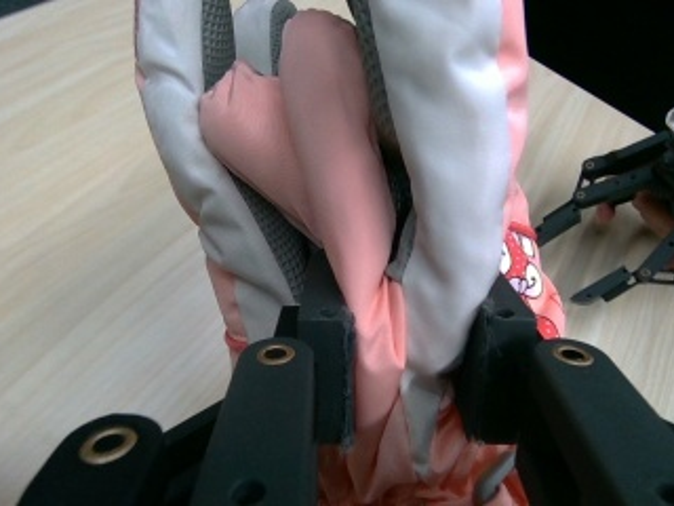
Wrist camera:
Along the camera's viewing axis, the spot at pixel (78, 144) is thirty-one centimetres out.
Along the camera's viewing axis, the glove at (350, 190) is eight centimetres out.
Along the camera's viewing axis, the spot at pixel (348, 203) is eight centimetres out.
